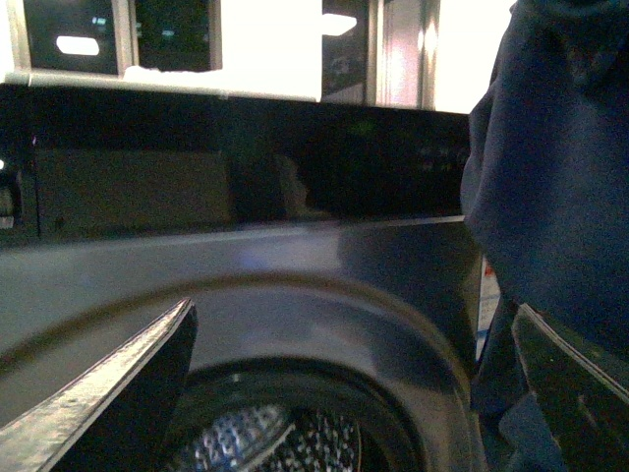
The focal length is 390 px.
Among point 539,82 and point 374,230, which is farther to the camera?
point 374,230

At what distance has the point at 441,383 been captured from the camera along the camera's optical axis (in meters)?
0.346

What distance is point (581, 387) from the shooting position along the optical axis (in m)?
0.077

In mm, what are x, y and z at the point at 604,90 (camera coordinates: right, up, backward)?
(122, 64, -164)

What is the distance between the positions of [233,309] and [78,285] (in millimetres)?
86

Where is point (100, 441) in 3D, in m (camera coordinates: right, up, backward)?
(-0.034, -0.032, -0.063)

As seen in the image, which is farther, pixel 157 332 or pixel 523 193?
pixel 523 193

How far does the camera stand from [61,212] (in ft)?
0.639

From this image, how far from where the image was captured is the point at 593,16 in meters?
0.152

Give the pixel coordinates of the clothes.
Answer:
(560, 196)

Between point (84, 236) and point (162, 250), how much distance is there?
0.039 m

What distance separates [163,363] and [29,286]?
15.6 cm

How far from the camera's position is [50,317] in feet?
0.653

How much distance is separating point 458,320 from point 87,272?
281 millimetres

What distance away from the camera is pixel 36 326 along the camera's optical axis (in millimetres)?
198

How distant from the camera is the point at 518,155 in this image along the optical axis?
0.194 m

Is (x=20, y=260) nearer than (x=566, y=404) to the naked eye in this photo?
No

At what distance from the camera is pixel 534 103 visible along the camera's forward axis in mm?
186
